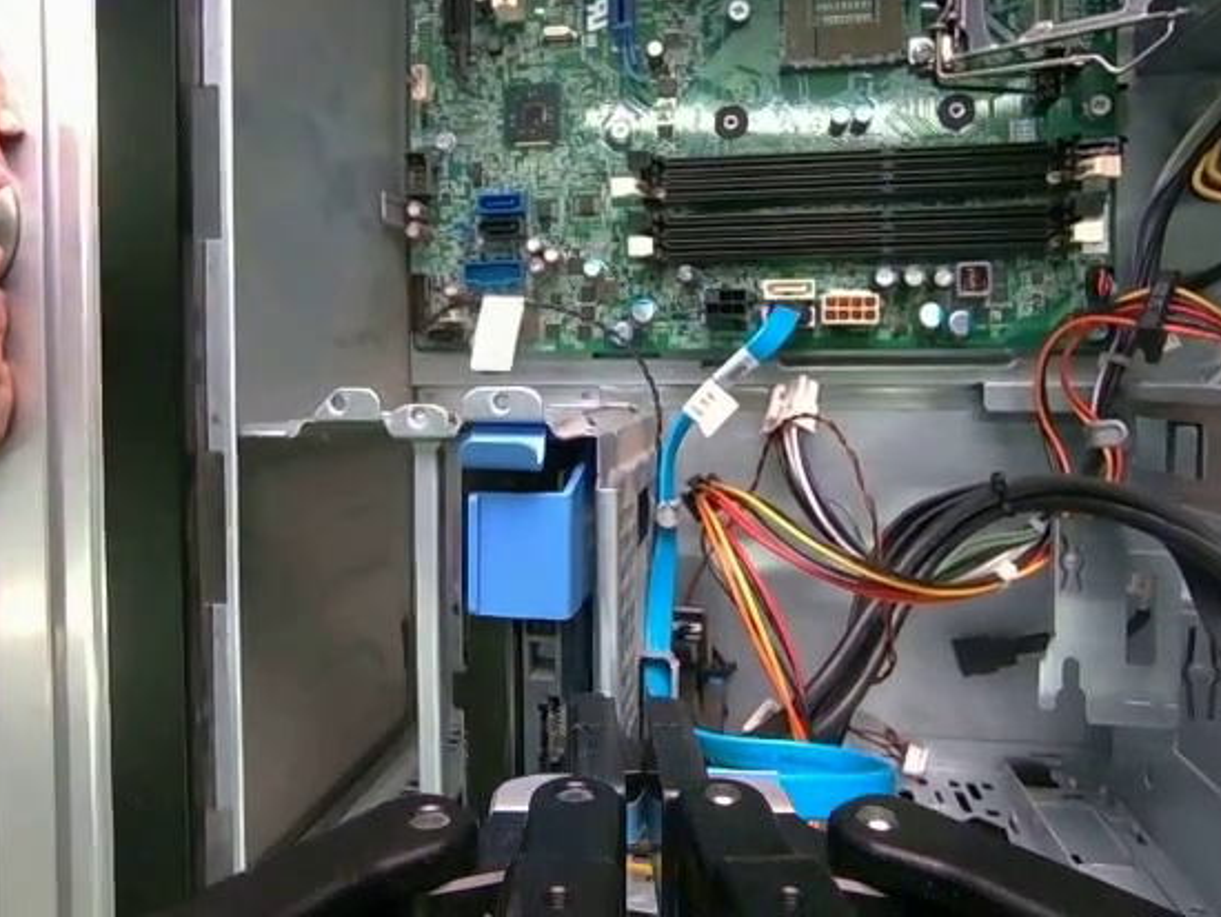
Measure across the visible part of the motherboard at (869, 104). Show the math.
Actual span ~ 24.3 cm
Edge pixels: (411, 104), (1117, 104)
Apparent span = 1117 - 411 = 706 px
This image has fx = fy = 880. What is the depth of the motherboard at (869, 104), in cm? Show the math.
Depth = focal length * actual span / apparent span = 880 * 24.3 / 706 = 30.3 cm
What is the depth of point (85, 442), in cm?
38.1
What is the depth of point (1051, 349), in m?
0.28
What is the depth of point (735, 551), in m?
0.26
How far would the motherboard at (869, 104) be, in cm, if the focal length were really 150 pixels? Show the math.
Depth = focal length * actual span / apparent span = 150 * 24.3 / 706 = 5.2 cm
